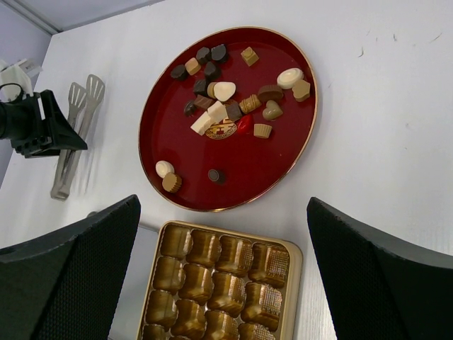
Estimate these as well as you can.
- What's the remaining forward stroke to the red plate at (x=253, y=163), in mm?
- 179 mm
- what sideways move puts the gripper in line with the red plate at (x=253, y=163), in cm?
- right by 4 cm
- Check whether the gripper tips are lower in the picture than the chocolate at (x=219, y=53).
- yes
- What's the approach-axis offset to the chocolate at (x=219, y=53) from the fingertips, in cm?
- 36 cm
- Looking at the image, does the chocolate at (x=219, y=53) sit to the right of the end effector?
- no
